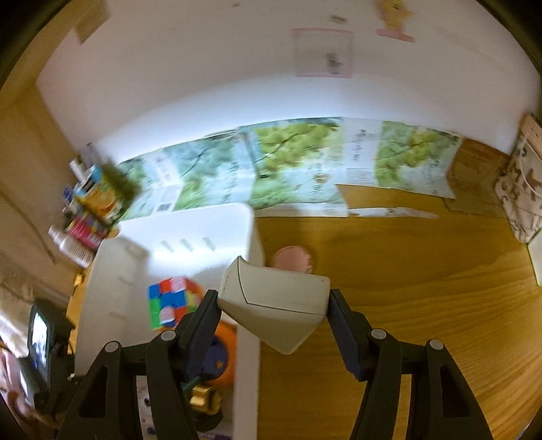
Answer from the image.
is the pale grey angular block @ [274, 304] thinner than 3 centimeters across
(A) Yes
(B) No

(B) No

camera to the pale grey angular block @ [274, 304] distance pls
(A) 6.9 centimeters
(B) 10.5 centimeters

(B) 10.5 centimeters

